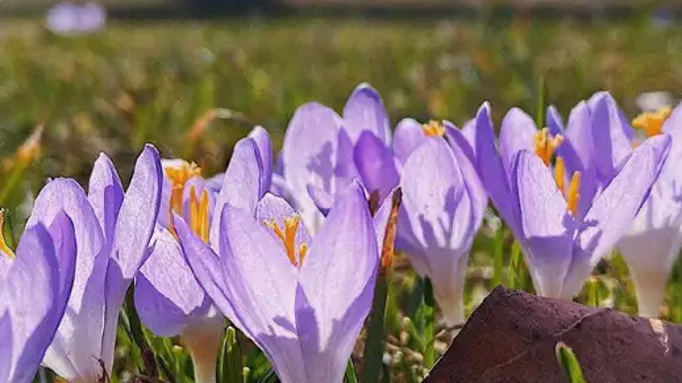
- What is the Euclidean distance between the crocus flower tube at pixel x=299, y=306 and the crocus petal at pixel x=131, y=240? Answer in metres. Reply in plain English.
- The crocus flower tube at pixel x=299, y=306 and the crocus petal at pixel x=131, y=240 are 0.044m apart.
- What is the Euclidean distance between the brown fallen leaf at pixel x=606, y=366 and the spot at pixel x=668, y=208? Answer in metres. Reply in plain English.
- The brown fallen leaf at pixel x=606, y=366 and the spot at pixel x=668, y=208 are 0.054m apart.
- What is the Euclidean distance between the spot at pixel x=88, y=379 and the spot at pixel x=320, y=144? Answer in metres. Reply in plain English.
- The spot at pixel x=88, y=379 and the spot at pixel x=320, y=144 are 0.110m apart.
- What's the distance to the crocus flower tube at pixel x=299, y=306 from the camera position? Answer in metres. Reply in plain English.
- From the viewpoint of this photo, the crocus flower tube at pixel x=299, y=306 is 0.317m away.
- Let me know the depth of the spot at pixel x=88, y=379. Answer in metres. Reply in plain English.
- From the viewpoint of this photo, the spot at pixel x=88, y=379 is 0.341m away.
